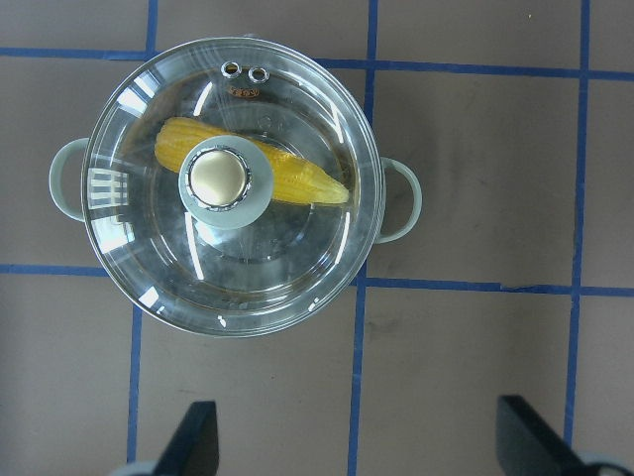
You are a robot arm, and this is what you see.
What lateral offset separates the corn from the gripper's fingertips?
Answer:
left: 3.0 cm
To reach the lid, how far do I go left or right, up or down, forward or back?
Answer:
left: 7.1 cm, up: 8.5 cm, forward: 15.6 cm
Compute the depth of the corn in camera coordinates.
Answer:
41.5 cm
